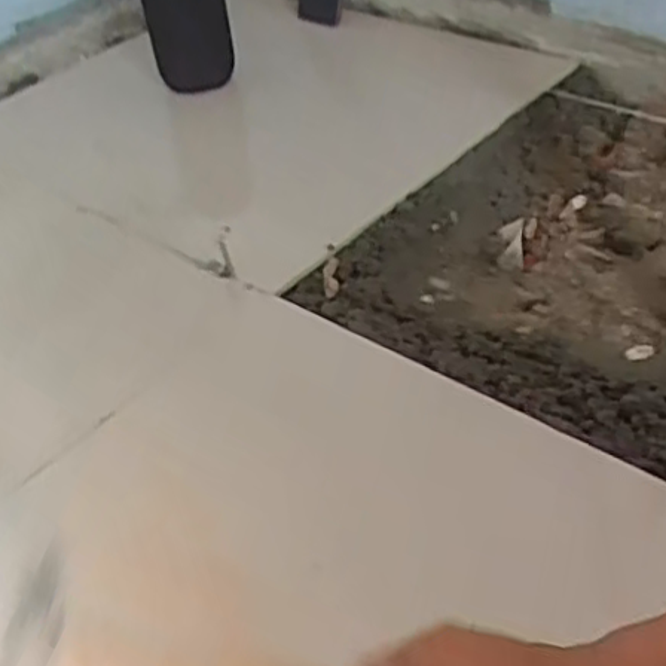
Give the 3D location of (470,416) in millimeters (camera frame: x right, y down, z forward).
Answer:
(106, 65, 712)

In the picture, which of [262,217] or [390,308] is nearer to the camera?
[390,308]

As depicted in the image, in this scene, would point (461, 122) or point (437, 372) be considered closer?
point (437, 372)

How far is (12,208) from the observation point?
93.9 centimetres

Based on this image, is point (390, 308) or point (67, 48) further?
point (67, 48)

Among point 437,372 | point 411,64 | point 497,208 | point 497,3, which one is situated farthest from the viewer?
point 411,64

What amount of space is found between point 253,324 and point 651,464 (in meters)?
0.352

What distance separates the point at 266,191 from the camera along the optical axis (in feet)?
4.610

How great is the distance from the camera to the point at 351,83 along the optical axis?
1249 mm

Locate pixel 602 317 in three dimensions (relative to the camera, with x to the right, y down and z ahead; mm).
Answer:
(245, -14, 834)

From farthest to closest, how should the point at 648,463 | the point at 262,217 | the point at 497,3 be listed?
the point at 262,217 > the point at 497,3 > the point at 648,463

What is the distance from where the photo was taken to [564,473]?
2.222 ft

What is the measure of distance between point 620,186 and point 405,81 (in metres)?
0.353

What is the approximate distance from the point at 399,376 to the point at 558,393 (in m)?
0.126

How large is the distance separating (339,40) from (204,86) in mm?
245

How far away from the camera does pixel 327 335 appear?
77.4 cm

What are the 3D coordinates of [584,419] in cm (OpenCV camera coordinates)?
(18.7, 6.5, 68.4)

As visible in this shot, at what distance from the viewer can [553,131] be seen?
40.25 inches

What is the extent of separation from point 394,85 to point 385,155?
118mm

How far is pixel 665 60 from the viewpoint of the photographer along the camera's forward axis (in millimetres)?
1003

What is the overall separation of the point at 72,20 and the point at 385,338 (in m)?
0.752

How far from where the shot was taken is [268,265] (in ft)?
4.017

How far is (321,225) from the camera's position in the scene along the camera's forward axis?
4.621ft
